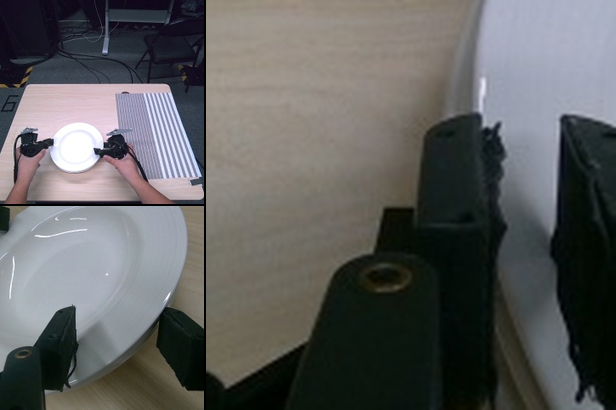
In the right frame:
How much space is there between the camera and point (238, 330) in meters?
0.143

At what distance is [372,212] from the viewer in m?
0.159

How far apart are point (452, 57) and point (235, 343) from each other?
9.0cm

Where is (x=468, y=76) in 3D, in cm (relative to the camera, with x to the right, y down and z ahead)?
(1.1, -2.5, 12.8)

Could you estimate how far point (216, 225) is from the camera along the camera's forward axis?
0.149m

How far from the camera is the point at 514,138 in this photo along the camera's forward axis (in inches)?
4.65

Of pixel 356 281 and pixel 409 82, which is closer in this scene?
pixel 356 281

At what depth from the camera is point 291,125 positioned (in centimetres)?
16.1

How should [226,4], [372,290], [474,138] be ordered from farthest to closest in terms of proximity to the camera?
[226,4] > [474,138] > [372,290]

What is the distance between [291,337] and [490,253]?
0.073 meters

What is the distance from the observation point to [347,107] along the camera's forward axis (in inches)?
6.56

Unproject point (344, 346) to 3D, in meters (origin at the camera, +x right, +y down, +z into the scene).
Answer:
(-0.006, 0.013, 0.064)

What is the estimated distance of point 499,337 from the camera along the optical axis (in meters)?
0.101

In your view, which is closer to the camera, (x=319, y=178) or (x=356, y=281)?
(x=356, y=281)

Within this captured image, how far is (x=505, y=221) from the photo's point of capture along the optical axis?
0.349ft

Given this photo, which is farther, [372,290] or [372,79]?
[372,79]

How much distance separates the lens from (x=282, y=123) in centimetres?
16.1

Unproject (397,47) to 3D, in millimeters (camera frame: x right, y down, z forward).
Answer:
(-4, -42, 176)

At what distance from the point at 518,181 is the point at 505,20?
0.122 ft

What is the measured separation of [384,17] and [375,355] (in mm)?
132

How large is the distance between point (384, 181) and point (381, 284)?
9.0 cm

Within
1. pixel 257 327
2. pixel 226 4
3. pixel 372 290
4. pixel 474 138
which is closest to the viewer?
pixel 372 290
